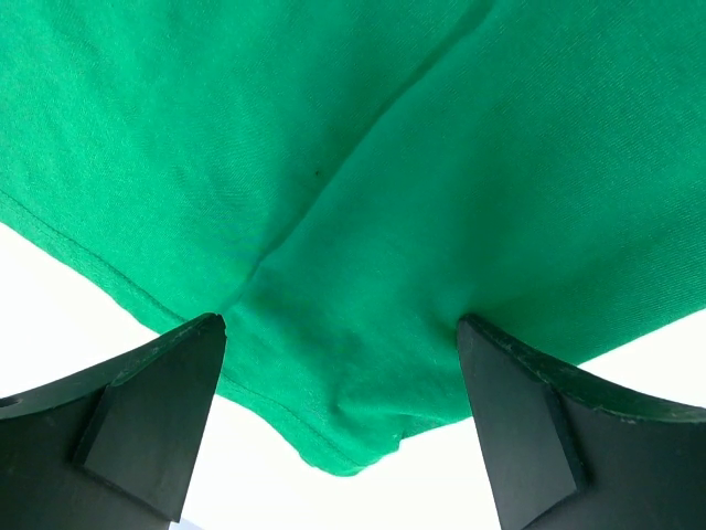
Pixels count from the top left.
end effector tip to the green cloth at <339, 176> distance: 5 centimetres.
